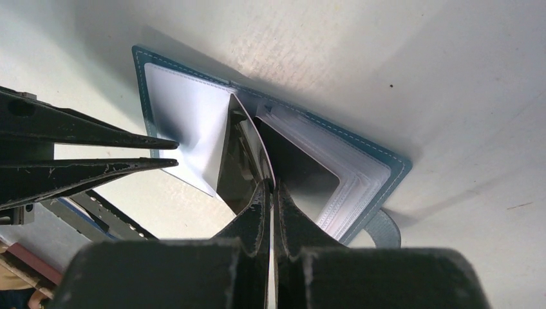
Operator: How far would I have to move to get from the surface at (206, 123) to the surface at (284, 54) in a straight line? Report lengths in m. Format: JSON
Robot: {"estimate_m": 0.061}
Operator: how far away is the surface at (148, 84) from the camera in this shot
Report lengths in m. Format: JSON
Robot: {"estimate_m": 0.164}
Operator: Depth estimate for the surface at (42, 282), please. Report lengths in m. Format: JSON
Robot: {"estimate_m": 0.573}
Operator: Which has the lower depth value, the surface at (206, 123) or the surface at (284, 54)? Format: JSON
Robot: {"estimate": "surface at (284, 54)"}
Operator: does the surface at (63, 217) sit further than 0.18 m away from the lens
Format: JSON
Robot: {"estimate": true}
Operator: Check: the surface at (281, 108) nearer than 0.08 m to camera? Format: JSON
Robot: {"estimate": false}
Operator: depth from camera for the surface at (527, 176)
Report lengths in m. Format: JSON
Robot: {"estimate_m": 0.120}
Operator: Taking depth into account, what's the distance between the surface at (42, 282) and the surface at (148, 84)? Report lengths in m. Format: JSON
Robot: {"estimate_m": 0.656}
